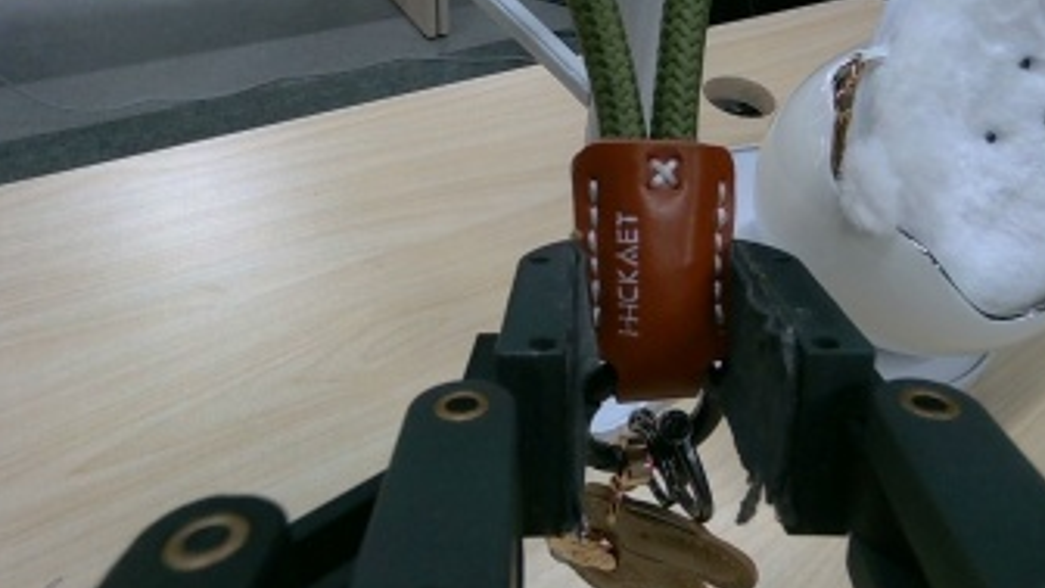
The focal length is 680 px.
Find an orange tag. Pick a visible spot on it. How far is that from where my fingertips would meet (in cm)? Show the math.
Where the fingertips would meet: pixel (661, 287), depth ≈ 11.2 cm
Orange tag: pixel (651, 185), depth ≈ 8.8 cm
Ahead = object depth - fingertip depth = 8.8 - 11.2 = -2.4 cm
Right of the fingertips ≈ -0.4 cm
Down from the fingertips ≈ -1.5 cm
Straight-line distance = √(ahead² + right² + down²) = √((-2.4)² + (-0.4)² + (-1.5)²) = 2.9 cm
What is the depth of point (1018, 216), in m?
0.235
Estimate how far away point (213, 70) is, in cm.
140.8
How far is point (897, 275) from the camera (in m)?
0.226
